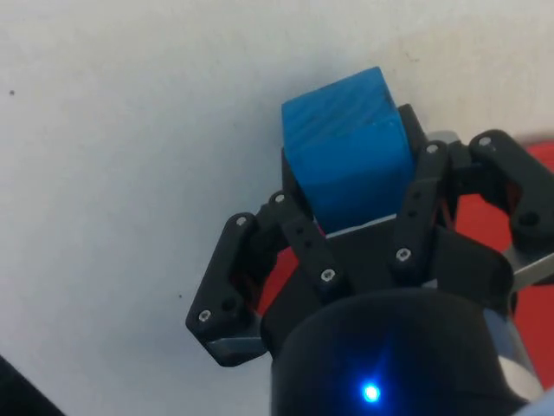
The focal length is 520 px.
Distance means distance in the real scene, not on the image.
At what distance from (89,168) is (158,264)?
8.9 centimetres

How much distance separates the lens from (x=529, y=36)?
0.288 metres

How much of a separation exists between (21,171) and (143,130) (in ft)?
0.291

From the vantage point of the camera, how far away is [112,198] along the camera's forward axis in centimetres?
35.6

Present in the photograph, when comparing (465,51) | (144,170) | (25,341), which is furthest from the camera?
(25,341)

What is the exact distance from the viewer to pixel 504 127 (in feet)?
1.051

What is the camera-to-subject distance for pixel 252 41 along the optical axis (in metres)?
0.291

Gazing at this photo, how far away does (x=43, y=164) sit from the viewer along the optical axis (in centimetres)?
34.1

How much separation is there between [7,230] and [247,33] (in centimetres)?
22.3

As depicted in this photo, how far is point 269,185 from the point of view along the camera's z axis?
34.7 centimetres

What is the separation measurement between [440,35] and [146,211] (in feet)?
0.706

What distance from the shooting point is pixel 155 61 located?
299 mm

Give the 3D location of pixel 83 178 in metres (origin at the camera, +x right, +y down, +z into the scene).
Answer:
(-0.128, -0.025, 0.347)

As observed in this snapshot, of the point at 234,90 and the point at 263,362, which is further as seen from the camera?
the point at 263,362

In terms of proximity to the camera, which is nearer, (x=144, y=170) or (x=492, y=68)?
(x=492, y=68)

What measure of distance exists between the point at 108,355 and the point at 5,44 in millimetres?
267

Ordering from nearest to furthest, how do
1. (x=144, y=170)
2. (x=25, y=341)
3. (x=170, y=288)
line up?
(x=144, y=170) < (x=170, y=288) < (x=25, y=341)

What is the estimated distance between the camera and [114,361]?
45.9 cm

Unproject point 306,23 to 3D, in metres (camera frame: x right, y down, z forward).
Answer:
(0.015, -0.104, 0.285)

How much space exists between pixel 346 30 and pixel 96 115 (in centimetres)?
15.5

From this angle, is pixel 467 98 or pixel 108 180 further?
pixel 108 180

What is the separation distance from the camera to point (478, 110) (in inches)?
12.36

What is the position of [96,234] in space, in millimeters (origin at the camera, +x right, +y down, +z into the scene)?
(-129, 12, 375)
